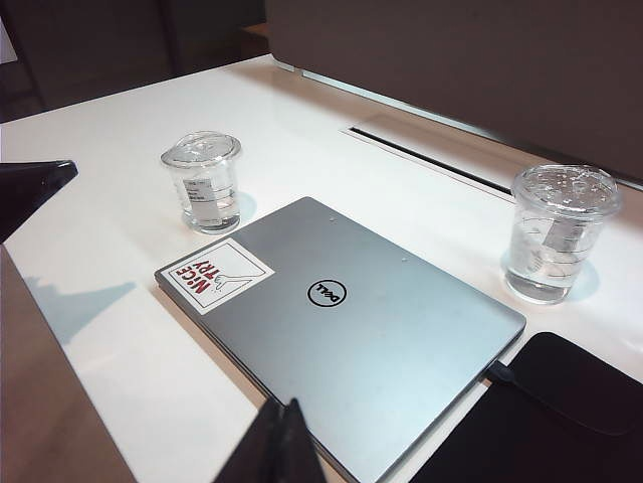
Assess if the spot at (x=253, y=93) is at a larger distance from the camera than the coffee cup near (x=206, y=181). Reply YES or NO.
YES
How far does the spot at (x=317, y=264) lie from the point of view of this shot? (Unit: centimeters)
The spot at (x=317, y=264) has a depth from the camera of 50.9 cm.
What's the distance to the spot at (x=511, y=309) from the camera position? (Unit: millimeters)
The depth of the spot at (x=511, y=309) is 447 mm.
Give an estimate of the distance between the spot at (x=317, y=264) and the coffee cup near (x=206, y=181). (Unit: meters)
Straight-line distance, the spot at (x=317, y=264) to the coffee cup near (x=206, y=181): 0.166 m.
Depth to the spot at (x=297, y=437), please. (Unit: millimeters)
Measured from the camera, the spot at (x=297, y=437) is 85 mm away.
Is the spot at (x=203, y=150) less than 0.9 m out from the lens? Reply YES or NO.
YES
